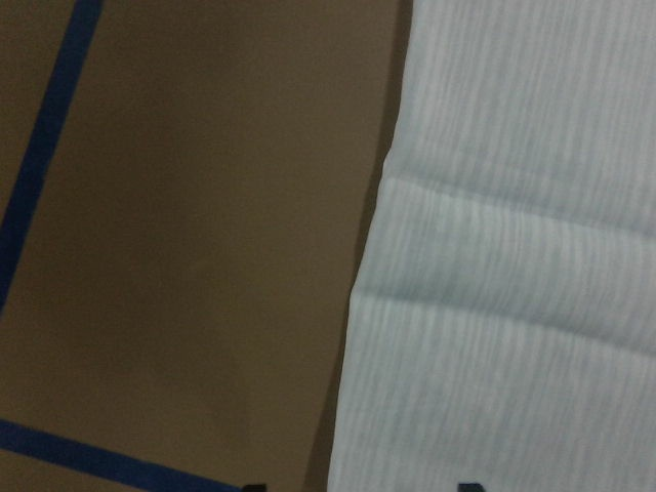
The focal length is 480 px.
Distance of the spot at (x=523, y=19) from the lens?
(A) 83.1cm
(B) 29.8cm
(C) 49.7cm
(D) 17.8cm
D
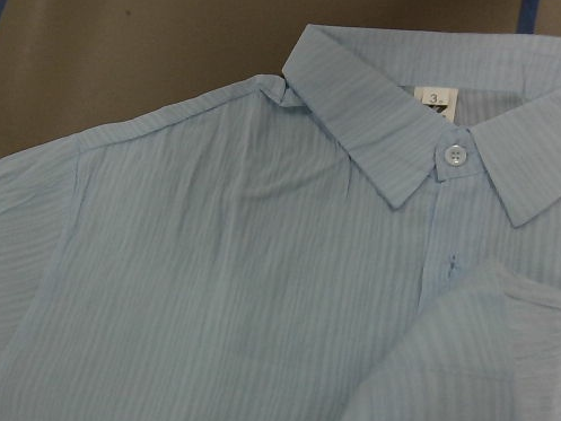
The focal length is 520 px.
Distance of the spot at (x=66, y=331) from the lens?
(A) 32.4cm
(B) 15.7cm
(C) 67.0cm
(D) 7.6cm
A
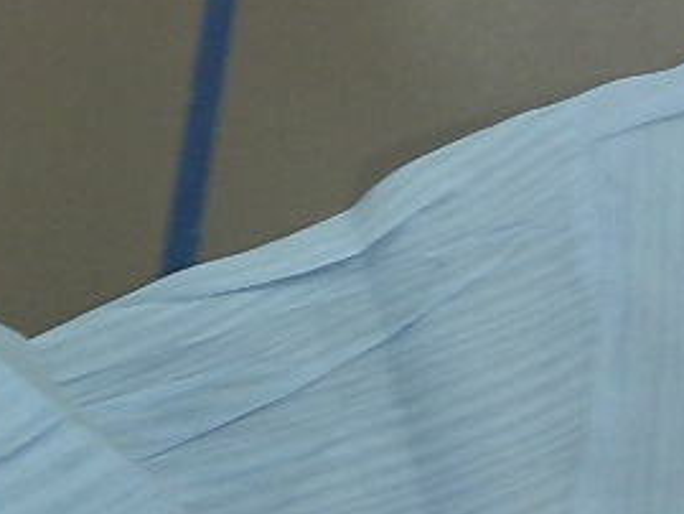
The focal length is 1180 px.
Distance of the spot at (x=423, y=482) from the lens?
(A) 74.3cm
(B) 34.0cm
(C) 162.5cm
B
